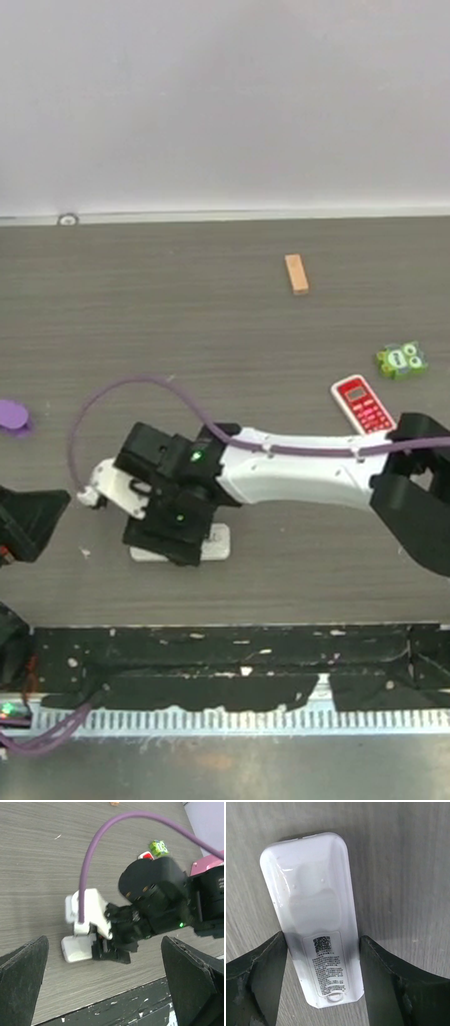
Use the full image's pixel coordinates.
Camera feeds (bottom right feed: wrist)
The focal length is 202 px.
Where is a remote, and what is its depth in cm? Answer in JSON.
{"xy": [311, 881], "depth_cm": 11.3}
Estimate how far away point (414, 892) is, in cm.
13.4
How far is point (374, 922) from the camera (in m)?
0.147
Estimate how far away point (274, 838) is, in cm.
12.2
